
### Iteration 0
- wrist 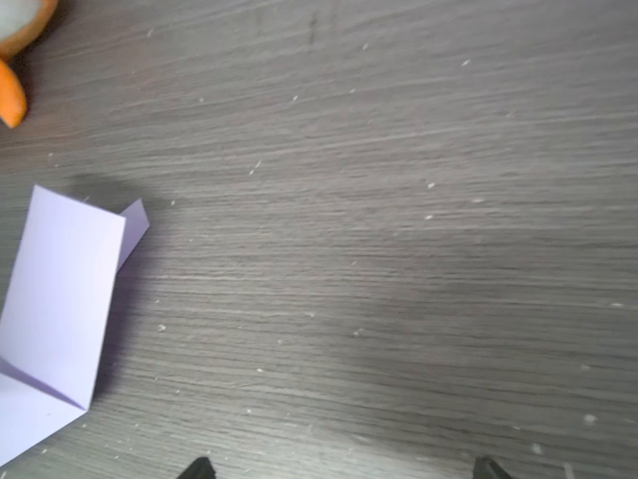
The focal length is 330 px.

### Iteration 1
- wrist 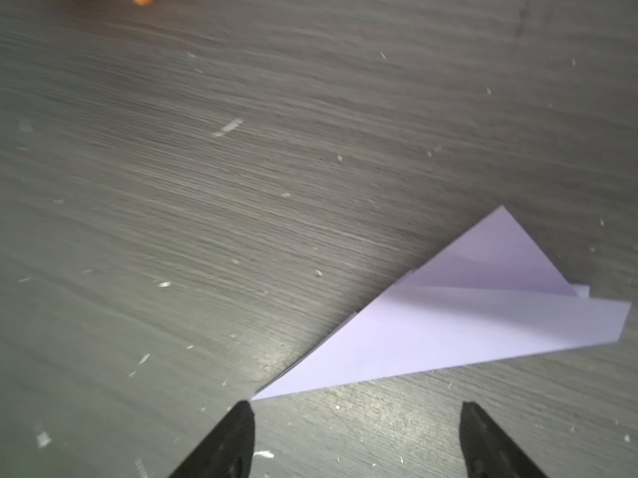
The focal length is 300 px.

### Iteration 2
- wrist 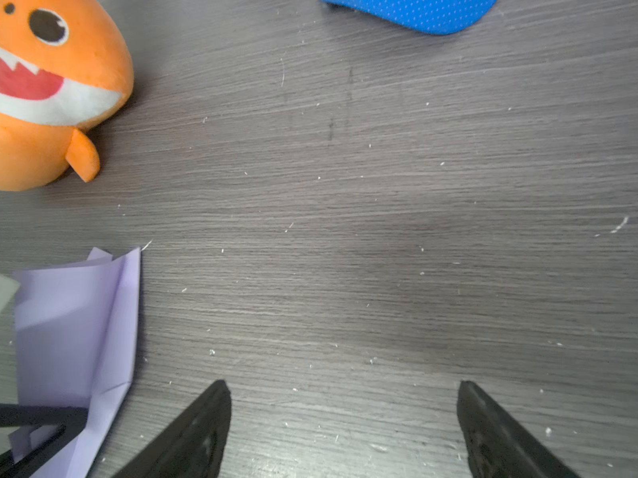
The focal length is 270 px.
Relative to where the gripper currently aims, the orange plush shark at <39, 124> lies 265 millimetres to the left and 69 millimetres up.
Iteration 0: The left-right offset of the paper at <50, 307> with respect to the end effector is 171 millimetres to the left.
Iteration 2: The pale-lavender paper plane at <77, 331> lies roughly 266 millimetres from the fingertips.
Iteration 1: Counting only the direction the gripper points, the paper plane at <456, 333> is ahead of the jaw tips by 68 millimetres.
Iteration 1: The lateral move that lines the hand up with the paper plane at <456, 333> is 58 millimetres to the right.
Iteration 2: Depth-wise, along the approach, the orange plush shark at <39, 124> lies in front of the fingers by 196 millimetres.
